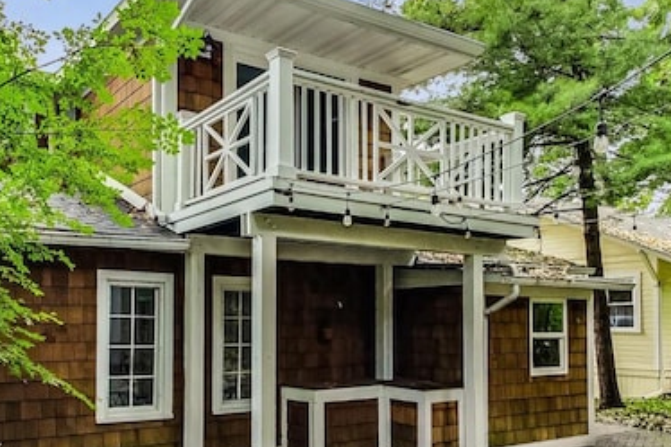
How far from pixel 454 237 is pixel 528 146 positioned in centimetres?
667

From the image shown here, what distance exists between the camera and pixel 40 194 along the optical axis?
3025mm

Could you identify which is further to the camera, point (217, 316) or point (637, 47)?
point (637, 47)

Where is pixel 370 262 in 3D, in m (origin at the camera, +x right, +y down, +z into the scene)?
(0.42, 0.51, 8.69)

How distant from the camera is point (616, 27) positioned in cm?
1241

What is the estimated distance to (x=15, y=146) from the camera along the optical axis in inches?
108

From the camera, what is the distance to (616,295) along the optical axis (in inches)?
767

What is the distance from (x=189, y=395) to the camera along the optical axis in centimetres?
707

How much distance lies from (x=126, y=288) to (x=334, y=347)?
9.67 ft

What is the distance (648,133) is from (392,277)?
235 inches

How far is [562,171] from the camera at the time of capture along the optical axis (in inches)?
543

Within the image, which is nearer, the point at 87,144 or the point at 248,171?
the point at 87,144

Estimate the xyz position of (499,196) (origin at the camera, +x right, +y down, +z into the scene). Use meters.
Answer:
(1.81, -0.30, 7.80)

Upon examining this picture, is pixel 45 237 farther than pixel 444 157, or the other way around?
pixel 444 157

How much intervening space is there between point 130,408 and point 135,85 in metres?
3.92

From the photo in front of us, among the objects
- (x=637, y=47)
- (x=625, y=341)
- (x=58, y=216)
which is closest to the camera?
(x=58, y=216)

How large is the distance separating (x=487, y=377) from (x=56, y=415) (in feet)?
16.4

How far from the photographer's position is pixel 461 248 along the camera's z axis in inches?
302

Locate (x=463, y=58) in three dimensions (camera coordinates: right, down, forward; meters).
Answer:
(1.69, -2.23, 9.29)

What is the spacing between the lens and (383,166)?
932 cm

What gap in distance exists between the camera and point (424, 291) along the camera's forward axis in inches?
347

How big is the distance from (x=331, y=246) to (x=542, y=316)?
10.5 ft

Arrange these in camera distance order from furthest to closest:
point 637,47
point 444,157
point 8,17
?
point 637,47 → point 444,157 → point 8,17
